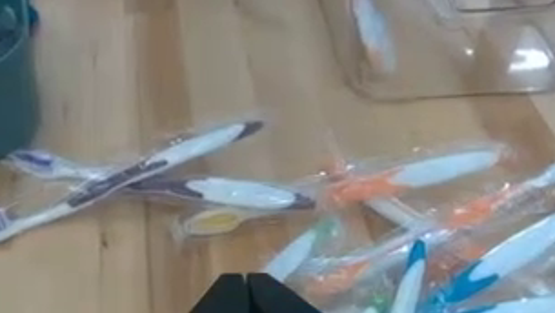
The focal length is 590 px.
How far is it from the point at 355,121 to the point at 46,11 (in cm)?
27.0

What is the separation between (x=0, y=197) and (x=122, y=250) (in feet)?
0.29

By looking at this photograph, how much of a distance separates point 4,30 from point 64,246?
0.565 ft

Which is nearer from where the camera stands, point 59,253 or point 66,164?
point 59,253

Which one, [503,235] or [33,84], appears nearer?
[503,235]

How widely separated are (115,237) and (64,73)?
0.516ft

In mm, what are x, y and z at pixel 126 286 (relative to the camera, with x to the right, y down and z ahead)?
(-80, 68, 299)

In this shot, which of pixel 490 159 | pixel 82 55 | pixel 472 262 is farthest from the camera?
pixel 82 55

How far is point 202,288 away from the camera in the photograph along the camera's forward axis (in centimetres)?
30.1

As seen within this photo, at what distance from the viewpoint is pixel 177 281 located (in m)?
0.30

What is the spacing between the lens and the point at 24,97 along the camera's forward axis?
1.108ft

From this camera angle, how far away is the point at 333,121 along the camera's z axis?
39.2cm

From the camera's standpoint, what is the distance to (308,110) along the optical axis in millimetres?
398

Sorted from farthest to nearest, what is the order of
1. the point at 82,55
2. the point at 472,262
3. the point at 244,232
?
the point at 82,55 > the point at 244,232 > the point at 472,262

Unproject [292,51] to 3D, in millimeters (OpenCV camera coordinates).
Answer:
(9, -76, 441)

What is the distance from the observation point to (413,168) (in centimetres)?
35.2

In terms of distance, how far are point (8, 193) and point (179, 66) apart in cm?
15.4

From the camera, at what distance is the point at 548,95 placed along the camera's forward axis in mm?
416

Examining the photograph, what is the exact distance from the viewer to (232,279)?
0.10 m

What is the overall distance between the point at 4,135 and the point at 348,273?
0.711 feet

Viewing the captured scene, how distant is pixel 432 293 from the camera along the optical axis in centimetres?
27.9

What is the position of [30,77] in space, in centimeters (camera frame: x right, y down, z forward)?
(-14.8, -4.8, 34.0)

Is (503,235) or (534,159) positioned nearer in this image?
(503,235)
